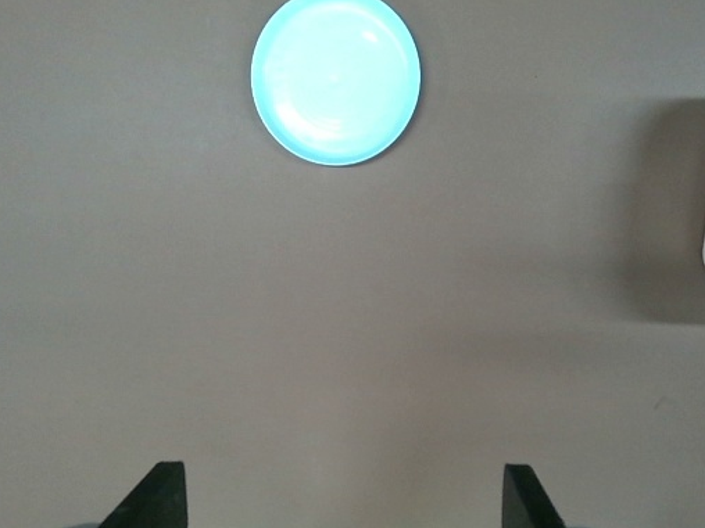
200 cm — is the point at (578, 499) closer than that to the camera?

Yes

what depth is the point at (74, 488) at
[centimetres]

72.7 cm

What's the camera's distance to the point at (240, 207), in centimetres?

64.7 cm

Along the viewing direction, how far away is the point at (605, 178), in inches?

23.9 in

